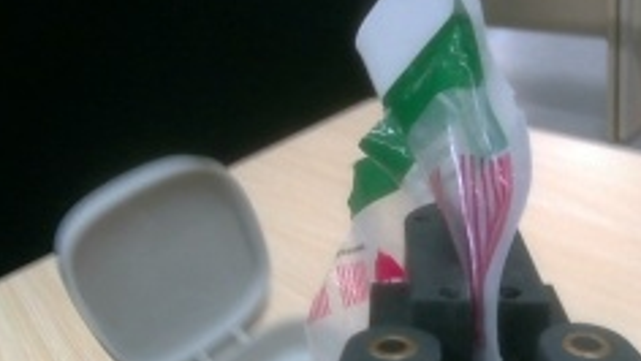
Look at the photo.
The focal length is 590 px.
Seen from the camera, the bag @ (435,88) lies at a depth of 11.1 cm.
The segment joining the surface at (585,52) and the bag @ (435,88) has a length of 258.7 cm.
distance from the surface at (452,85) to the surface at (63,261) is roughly 15.6 cm
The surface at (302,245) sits 50.1 cm from the camera.
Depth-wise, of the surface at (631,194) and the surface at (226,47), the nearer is the surface at (631,194).
